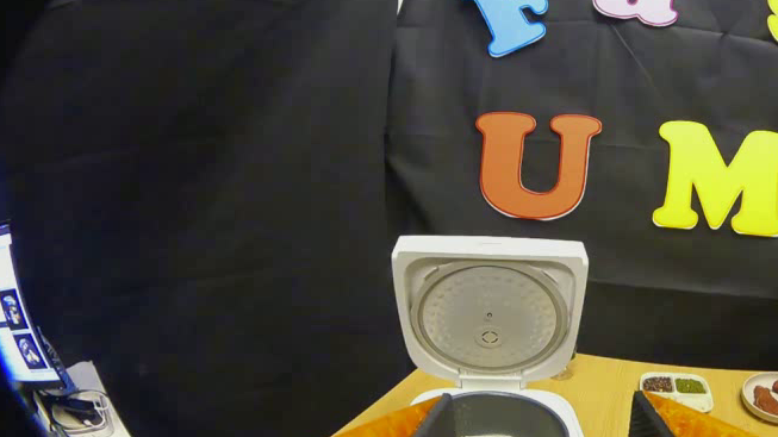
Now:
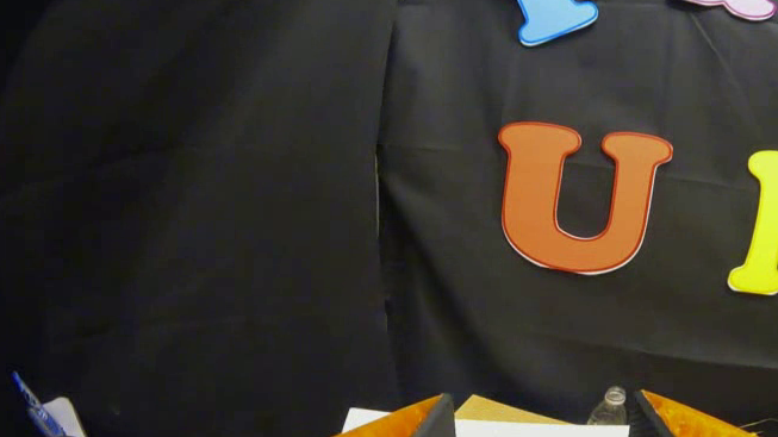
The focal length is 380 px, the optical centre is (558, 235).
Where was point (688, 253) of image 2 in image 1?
[620, 199]
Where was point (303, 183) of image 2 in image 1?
[330, 160]
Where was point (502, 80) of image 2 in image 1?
[476, 82]
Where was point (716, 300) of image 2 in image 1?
[650, 237]
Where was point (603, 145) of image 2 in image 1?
[551, 125]
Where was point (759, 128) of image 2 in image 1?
[666, 104]
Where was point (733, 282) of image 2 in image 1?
[656, 220]
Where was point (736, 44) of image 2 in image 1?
[647, 45]
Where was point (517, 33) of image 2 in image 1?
[487, 48]
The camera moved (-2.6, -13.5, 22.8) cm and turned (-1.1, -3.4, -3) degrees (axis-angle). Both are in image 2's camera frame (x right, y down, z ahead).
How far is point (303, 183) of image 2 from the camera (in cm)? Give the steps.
In image 1: (330, 160)
Lens distortion: too large to triangulate
Estimated depth ≈ 55.0 cm
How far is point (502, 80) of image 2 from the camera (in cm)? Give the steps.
In image 1: (476, 82)
Lens distortion: too large to triangulate
Estimated depth ≈ 66.6 cm
